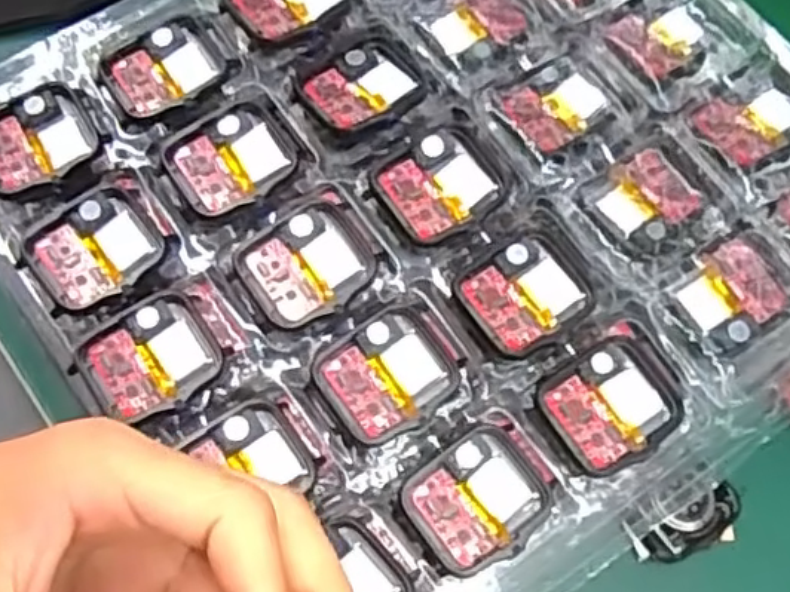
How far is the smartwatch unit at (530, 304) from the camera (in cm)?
29.4
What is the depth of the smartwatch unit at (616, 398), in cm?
28.6
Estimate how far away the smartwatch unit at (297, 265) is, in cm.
29.8
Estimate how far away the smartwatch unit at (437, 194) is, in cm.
30.5
